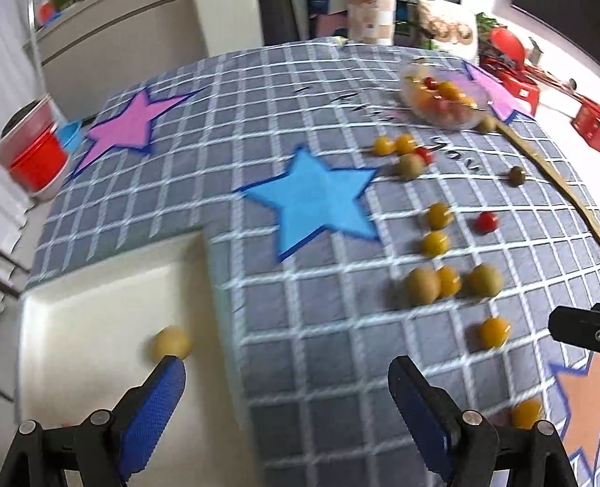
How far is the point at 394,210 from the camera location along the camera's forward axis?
23.8cm

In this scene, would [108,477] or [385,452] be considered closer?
[108,477]

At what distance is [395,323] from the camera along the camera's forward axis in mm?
186

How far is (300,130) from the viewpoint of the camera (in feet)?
0.992

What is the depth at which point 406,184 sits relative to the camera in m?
0.255

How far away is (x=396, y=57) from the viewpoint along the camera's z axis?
0.422 m

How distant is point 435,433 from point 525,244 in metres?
0.246

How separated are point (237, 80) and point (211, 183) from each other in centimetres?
23.4

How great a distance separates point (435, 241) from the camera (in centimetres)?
20.3

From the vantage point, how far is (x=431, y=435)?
0.207 ft

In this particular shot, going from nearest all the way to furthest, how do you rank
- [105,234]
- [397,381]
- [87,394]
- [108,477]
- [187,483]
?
[108,477] < [397,381] < [187,483] < [87,394] < [105,234]

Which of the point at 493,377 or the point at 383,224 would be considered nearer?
the point at 493,377

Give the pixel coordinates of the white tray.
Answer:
(98,297)

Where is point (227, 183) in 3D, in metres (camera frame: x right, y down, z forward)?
(-0.068, -0.059, 0.264)

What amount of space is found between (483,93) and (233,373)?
430 millimetres

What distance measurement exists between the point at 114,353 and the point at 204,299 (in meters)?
0.088

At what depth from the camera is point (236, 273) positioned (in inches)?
8.38

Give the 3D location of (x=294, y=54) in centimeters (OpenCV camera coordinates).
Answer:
(-0.5, -33.0, 41.7)
